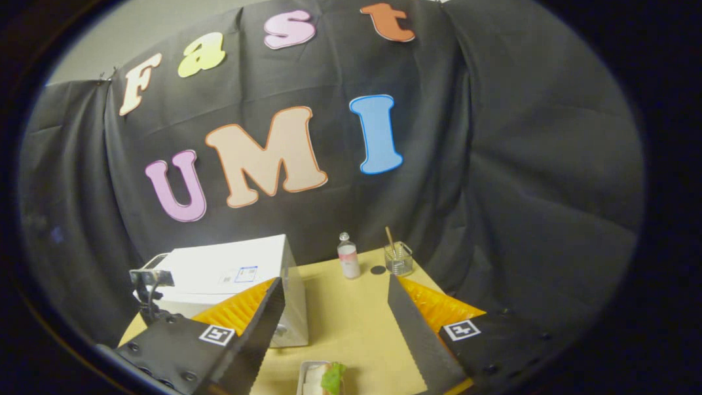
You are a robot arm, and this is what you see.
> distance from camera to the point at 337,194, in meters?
0.721 meters
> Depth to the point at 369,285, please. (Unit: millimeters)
648 millimeters
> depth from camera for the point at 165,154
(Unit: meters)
0.535 meters
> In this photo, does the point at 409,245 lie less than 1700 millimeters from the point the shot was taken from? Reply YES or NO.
YES
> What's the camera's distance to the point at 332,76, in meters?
0.571 meters
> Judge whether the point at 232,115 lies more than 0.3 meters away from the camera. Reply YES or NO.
YES
